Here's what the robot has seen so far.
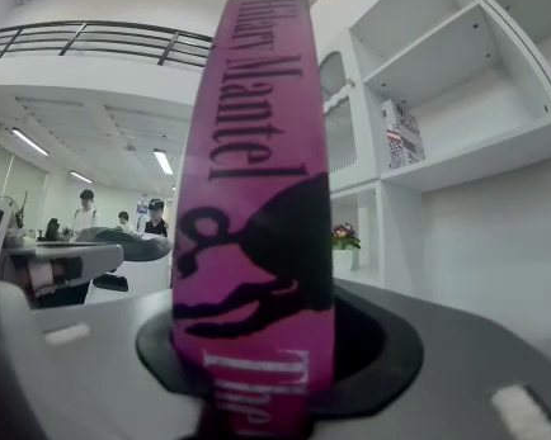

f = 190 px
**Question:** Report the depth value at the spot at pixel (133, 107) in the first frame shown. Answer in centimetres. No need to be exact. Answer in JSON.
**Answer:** {"estimate_cm": 167}

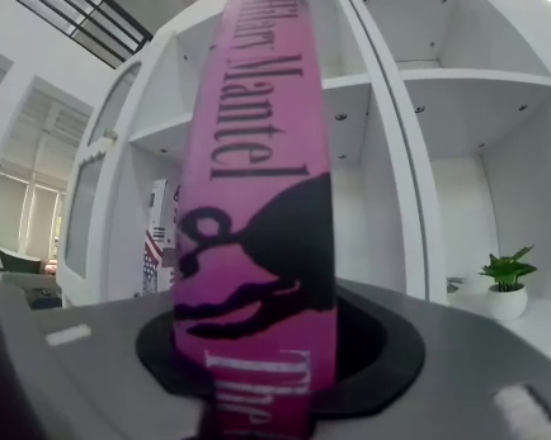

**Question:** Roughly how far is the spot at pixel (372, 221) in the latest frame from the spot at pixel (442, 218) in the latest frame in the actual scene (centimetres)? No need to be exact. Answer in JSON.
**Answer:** {"estimate_cm": 18}

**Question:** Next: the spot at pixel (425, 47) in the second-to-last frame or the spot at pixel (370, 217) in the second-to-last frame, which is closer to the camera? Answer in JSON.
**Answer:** {"estimate": "spot at pixel (425, 47) in the second-to-last frame"}

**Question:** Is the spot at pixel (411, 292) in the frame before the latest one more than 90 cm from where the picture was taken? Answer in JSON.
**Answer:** {"estimate": false}

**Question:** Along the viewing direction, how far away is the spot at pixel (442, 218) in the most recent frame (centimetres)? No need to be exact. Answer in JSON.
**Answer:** {"estimate_cm": 30}

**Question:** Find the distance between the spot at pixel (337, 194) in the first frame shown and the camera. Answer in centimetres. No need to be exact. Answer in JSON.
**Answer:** {"estimate_cm": 55}

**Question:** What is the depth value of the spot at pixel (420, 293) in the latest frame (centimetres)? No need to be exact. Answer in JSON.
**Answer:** {"estimate_cm": 12}

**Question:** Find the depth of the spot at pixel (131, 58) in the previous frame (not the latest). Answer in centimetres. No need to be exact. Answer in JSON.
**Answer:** {"estimate_cm": 147}

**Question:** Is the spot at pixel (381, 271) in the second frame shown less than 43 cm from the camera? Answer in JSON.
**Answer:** {"estimate": true}

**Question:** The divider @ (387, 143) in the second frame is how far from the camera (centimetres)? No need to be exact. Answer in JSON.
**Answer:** {"estimate_cm": 14}

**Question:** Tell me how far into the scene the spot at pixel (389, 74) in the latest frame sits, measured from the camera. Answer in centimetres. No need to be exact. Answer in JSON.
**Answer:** {"estimate_cm": 14}

